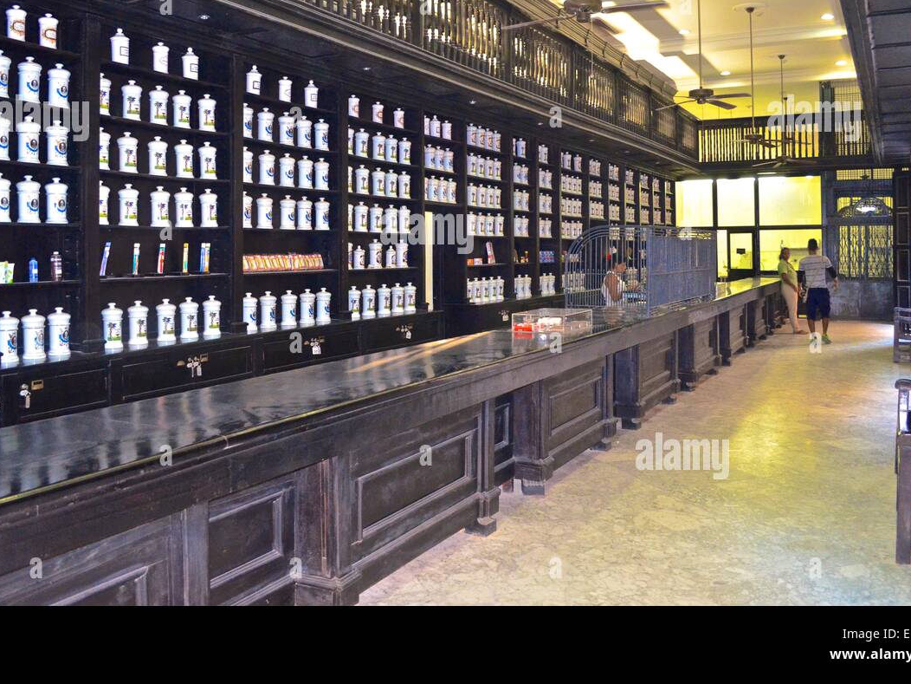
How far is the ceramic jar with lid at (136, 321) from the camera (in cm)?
482.0
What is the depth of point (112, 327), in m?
4.633
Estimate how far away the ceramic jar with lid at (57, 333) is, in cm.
436.7
